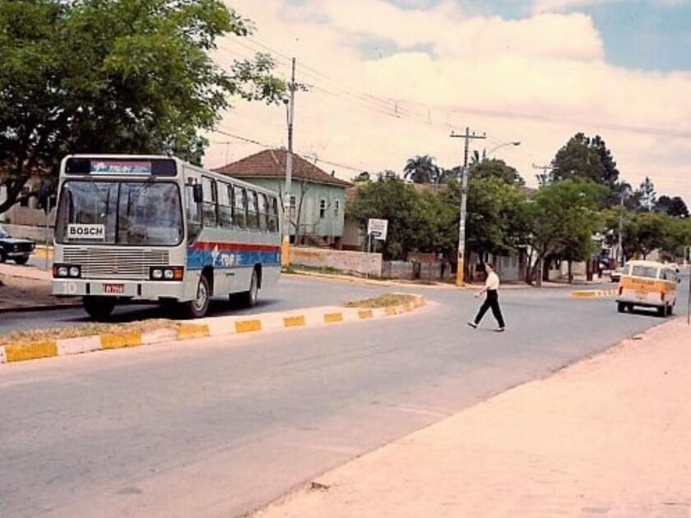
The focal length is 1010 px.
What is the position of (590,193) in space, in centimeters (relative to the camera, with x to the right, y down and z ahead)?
(1642, -439, 6795)

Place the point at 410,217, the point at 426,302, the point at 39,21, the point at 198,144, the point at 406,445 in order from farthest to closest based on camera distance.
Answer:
the point at 410,217 > the point at 198,144 > the point at 426,302 > the point at 39,21 > the point at 406,445

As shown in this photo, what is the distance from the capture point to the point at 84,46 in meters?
20.2

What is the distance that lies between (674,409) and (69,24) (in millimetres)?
14158

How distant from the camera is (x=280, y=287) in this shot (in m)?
37.4

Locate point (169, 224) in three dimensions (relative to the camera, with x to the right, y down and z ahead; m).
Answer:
(-3.40, -0.67, 19.56)

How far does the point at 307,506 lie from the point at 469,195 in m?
56.0

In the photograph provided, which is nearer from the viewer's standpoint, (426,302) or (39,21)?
(39,21)

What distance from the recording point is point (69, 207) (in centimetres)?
1952

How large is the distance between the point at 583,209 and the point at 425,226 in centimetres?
1287

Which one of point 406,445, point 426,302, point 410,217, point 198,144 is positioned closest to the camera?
point 406,445

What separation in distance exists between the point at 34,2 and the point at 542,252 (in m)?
52.6

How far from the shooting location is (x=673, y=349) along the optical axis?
72.2ft

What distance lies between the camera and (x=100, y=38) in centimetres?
2042

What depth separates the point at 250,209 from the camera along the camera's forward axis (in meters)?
25.6

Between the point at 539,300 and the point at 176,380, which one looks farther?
the point at 539,300

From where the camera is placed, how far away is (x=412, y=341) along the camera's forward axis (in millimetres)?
19402

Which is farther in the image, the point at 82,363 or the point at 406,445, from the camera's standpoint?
the point at 82,363

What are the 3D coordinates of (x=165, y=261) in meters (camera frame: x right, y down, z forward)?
(-3.45, 0.04, 19.45)

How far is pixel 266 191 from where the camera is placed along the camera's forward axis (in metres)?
27.9

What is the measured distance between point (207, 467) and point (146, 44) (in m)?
13.1

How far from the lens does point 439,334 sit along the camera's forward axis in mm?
21400

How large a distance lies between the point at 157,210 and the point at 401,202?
41.6m
